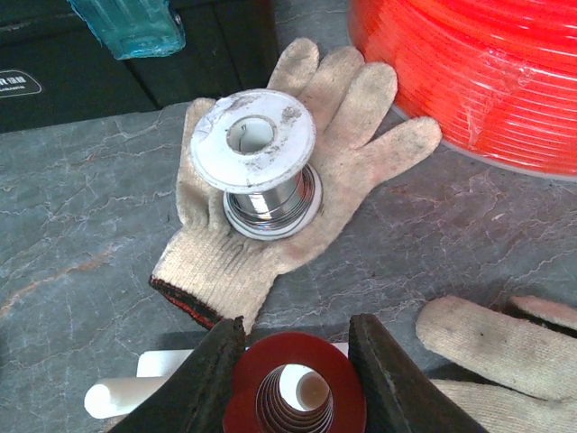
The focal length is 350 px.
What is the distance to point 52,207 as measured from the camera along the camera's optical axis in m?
0.256

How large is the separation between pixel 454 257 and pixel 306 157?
0.356 feet

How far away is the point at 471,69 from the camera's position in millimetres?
174

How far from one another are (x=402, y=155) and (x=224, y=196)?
0.388 feet

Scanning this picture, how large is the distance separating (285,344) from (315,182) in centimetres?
14.8

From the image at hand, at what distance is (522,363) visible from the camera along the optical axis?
151 mm

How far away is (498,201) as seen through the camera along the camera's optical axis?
0.210 m

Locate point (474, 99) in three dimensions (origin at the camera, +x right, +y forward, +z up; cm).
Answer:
(10.1, 18.5, 6.1)

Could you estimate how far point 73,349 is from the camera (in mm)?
212

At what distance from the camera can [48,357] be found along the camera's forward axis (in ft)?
0.695

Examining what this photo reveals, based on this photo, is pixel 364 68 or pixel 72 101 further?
pixel 72 101

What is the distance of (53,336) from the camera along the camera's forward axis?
0.711ft

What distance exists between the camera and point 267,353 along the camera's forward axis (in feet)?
0.275

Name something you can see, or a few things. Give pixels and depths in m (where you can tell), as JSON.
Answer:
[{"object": "large red spring", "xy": [295, 390]}, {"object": "wire spool", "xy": [261, 171]}, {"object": "work glove", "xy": [225, 253], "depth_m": 0.206}]

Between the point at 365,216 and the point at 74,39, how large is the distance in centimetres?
20.1

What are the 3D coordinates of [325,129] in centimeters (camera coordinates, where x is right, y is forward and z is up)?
(2.7, 24.0, 5.8)

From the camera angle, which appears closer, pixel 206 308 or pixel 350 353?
pixel 350 353

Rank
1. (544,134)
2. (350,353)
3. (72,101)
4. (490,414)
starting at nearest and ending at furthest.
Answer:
(350,353) < (490,414) < (544,134) < (72,101)
